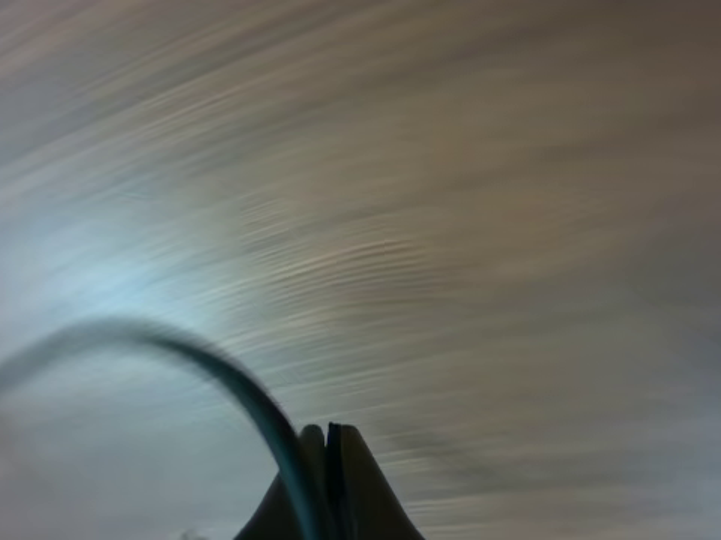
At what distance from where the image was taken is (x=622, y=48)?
21.7 cm

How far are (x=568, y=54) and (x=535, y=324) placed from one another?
0.122 meters

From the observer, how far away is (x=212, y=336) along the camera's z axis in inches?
10.14

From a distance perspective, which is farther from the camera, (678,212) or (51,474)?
(51,474)

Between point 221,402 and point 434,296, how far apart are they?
12.6 cm

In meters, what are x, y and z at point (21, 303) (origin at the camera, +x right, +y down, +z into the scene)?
(-0.207, 0.021, 0.283)

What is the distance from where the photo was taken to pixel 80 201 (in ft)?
0.899

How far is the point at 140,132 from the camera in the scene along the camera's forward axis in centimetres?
26.6

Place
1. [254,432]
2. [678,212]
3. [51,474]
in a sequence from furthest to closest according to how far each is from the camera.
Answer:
[51,474], [254,432], [678,212]

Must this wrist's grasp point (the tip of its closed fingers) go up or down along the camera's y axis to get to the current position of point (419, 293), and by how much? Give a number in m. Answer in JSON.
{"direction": "up", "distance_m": 0.024}

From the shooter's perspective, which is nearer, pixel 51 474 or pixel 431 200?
pixel 431 200

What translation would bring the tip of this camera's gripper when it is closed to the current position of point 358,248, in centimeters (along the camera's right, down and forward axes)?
(0.4, -4.5, 14.7)

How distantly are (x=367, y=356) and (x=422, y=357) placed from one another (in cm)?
2.7

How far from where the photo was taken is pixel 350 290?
0.242 m

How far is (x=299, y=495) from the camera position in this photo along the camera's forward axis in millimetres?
65

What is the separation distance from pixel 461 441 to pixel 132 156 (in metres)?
0.231

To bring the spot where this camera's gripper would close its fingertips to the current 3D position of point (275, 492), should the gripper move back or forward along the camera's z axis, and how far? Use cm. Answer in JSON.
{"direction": "back", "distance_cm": 2.9}

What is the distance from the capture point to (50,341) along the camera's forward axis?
0.279 meters

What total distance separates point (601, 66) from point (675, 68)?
29 millimetres

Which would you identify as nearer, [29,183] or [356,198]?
[356,198]

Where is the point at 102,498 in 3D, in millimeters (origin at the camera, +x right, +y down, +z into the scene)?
(-150, 133, 272)

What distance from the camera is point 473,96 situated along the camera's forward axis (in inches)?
9.05

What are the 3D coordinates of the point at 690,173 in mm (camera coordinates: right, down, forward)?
(139, -41, 212)

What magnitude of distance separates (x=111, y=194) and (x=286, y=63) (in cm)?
12.3

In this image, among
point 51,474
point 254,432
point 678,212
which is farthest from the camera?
point 51,474

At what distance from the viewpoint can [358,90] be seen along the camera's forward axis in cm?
24.1

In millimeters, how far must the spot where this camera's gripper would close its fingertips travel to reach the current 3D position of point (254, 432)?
174
